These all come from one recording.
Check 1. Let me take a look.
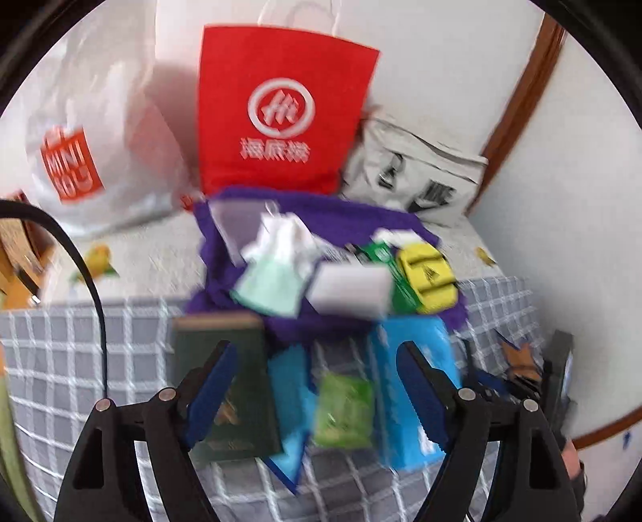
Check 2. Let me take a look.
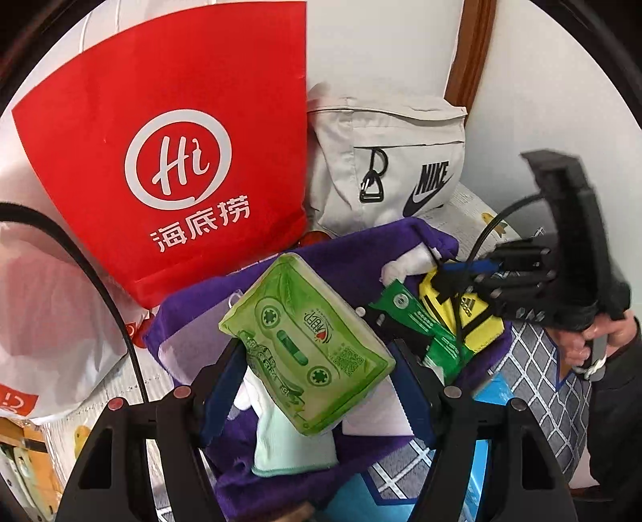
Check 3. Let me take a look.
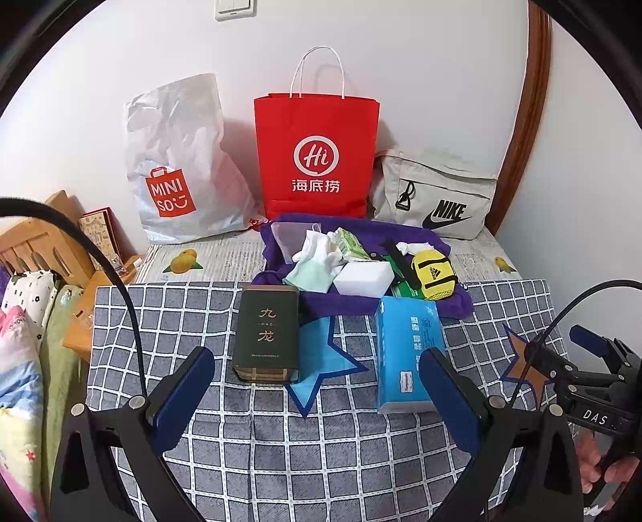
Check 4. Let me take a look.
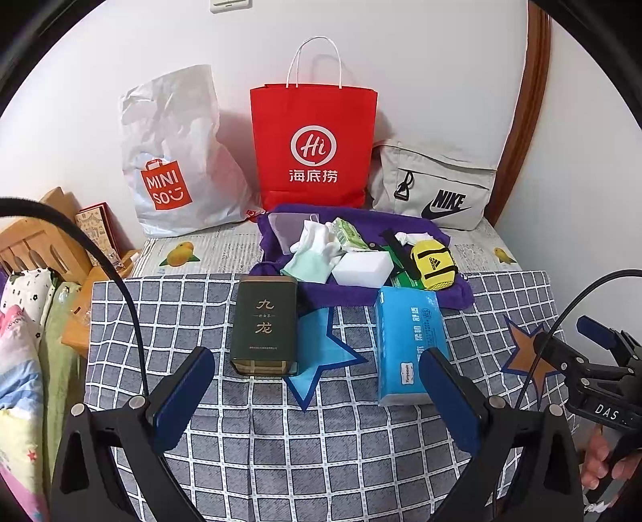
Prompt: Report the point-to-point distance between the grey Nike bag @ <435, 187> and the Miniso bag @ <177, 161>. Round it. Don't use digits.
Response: Fifty centimetres.

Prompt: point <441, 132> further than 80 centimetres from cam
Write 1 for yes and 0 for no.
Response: 0

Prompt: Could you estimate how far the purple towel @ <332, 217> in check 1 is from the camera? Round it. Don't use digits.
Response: Thirty-seven centimetres.

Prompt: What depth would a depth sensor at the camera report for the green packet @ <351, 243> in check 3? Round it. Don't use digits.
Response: Forty-two centimetres.

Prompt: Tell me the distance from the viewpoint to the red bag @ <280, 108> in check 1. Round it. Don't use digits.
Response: Twenty-six centimetres.

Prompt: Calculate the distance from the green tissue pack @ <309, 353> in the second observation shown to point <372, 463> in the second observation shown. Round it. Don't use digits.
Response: Thirteen centimetres.

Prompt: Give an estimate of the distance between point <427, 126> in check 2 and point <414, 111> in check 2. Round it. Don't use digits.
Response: Three centimetres.

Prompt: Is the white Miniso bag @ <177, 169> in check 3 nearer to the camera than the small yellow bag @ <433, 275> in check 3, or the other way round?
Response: The white Miniso bag.

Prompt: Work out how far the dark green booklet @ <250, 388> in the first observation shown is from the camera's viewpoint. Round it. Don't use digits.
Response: Seventeen centimetres.

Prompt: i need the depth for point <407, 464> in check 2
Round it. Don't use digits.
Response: Seventeen centimetres.

